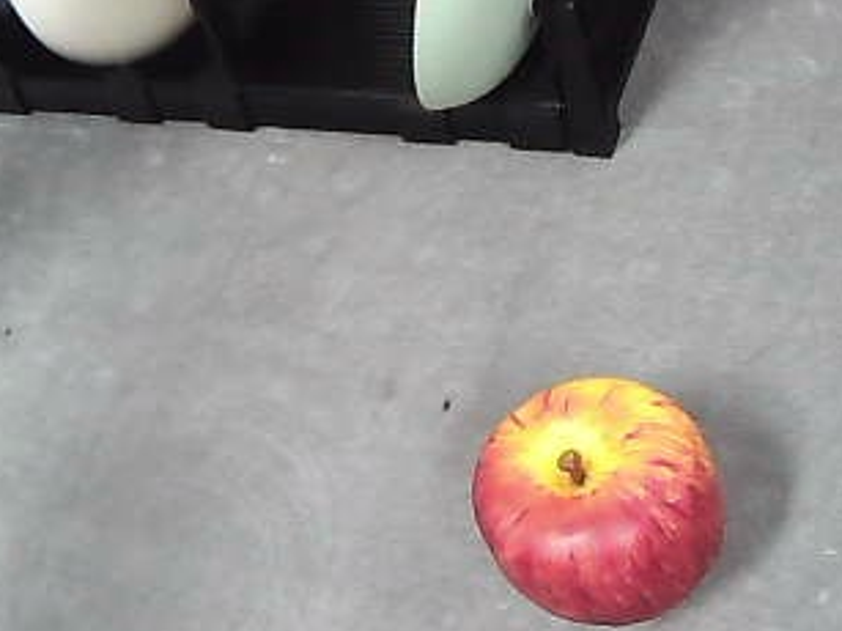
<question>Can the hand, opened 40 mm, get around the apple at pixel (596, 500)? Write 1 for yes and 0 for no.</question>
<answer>0</answer>
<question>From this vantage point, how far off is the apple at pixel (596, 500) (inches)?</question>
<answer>It's 13.8 in away.</answer>
